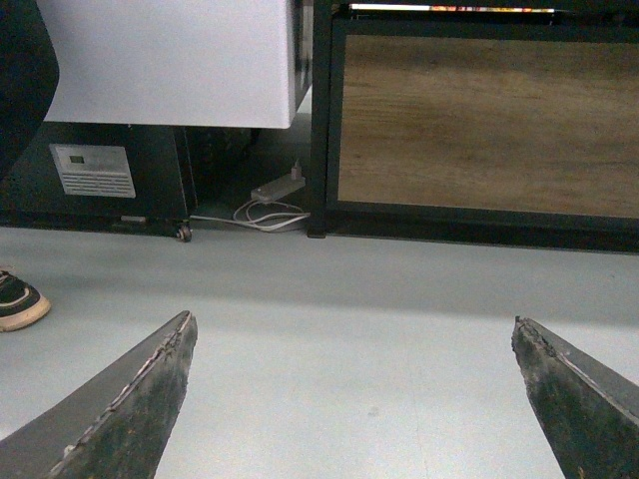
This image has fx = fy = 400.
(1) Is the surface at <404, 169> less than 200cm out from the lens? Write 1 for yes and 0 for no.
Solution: 1
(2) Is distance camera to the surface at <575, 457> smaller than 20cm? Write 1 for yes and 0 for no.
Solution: 1
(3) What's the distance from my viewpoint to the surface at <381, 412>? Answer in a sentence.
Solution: I'd estimate 69cm.
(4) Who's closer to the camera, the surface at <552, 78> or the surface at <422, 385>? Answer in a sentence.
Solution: I'd say the surface at <422, 385>.
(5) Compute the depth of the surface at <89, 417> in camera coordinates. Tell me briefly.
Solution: Roughly 6cm from the viewpoint.
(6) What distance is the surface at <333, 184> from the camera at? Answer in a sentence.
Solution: I'd estimate 105cm.
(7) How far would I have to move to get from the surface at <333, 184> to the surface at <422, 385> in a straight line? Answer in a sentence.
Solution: It's about 55cm.
